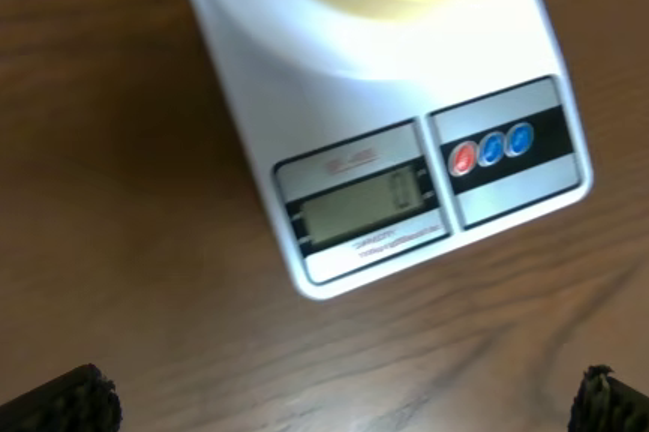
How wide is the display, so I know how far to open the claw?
About 2.0 cm.
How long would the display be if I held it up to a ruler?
About 5.2 cm.
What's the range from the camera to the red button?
About 22.0 cm.
